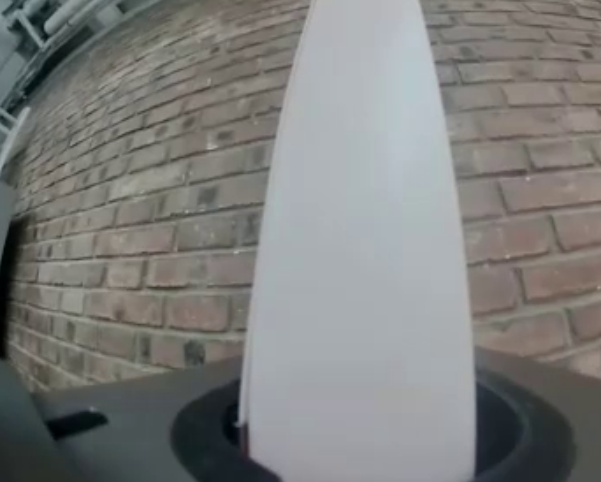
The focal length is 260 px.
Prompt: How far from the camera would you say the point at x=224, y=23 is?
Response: Approximately 62.6 cm.

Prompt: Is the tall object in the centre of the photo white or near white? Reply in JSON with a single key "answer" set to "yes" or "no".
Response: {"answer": "yes"}

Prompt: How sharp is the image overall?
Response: The image is somewhat soft and blurry, with little fine detail.

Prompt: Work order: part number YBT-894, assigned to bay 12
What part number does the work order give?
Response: The work order gives part number YBT-894.

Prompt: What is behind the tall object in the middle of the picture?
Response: It is a surface of reddish-brown bricks with pale joints.

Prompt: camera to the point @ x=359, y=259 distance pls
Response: Approximately 6.0 cm.

